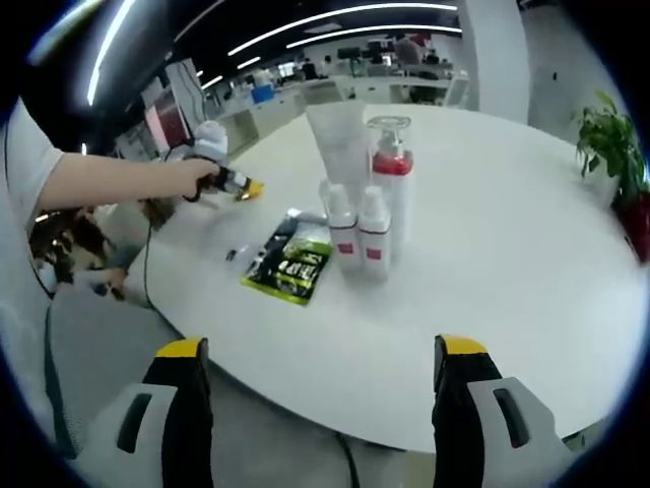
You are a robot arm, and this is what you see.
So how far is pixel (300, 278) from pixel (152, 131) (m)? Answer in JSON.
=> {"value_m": 0.913}
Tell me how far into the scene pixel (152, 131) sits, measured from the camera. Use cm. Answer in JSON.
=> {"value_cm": 59.9}
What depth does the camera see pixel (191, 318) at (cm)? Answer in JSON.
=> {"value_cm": 27.3}
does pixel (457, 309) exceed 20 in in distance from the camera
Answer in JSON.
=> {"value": false}
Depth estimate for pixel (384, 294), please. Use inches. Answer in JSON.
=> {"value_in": 9.3}
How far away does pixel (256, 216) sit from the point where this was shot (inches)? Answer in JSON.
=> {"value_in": 16.3}
